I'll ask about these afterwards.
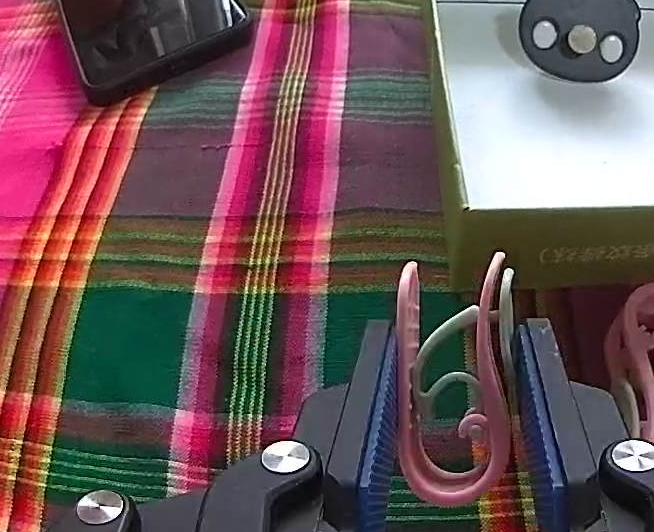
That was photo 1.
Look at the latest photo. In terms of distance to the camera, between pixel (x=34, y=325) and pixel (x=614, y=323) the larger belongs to pixel (x=34, y=325).
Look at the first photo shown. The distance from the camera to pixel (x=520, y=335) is 11cm.
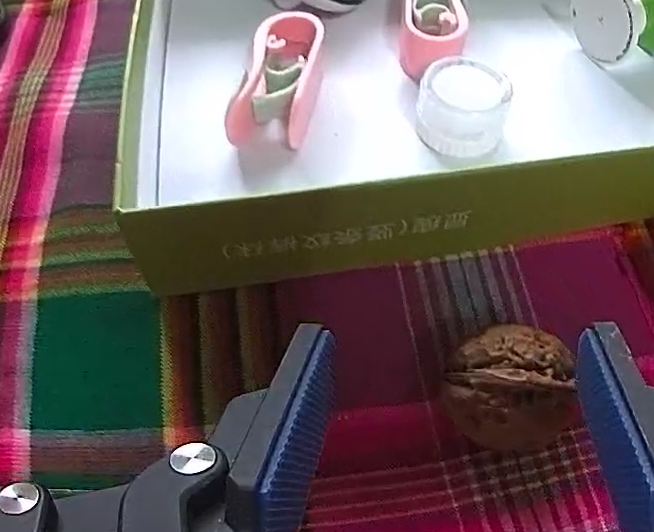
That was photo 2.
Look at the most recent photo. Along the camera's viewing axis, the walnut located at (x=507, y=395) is 12cm out.
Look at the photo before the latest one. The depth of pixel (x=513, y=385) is 11cm.
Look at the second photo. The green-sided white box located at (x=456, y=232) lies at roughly 15cm from the camera.
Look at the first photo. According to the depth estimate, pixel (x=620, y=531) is 7cm from the camera.
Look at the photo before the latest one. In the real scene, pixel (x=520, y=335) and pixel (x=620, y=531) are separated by 5cm, point to point.
